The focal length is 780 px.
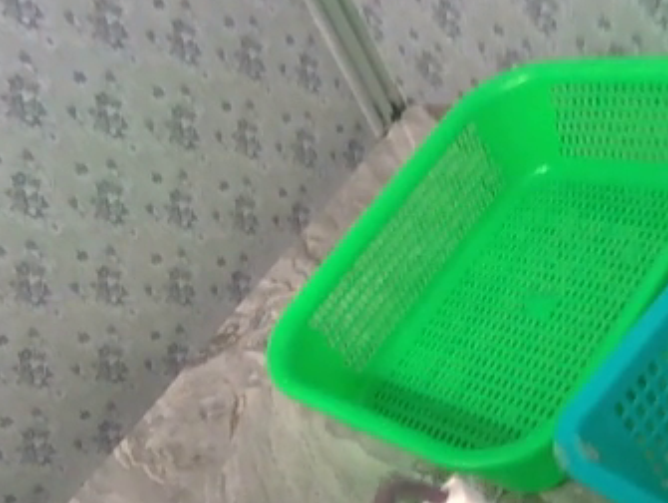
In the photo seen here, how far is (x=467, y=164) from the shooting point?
2.362 feet

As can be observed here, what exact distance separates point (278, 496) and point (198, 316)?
0.32 m

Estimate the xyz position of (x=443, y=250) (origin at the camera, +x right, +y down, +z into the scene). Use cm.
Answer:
(9.6, 0.1, 70.7)

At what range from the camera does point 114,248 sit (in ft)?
2.65

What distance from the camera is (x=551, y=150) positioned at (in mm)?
738

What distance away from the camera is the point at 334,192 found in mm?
1000

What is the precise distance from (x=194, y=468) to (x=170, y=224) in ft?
0.92

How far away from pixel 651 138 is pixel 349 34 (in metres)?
0.41

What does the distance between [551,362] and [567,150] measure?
0.746ft

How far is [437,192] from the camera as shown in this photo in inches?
27.55

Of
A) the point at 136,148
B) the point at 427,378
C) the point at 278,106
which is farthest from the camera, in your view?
the point at 278,106

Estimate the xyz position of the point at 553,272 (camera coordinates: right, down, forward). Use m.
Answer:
(0.179, 0.019, 0.655)

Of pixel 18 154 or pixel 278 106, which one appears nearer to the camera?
pixel 18 154

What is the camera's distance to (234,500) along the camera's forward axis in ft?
2.11

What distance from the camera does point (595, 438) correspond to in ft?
1.41

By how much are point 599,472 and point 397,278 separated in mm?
305

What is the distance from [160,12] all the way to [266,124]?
0.577 feet

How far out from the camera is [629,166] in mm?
691

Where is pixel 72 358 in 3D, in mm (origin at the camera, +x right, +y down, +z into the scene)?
(-273, 111, 789)

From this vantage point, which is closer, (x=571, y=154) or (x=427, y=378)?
(x=427, y=378)

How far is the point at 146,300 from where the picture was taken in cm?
84.0

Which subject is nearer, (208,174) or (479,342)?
(479,342)

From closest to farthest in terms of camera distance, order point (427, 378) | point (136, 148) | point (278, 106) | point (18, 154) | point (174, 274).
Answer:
point (427, 378) → point (18, 154) → point (136, 148) → point (174, 274) → point (278, 106)
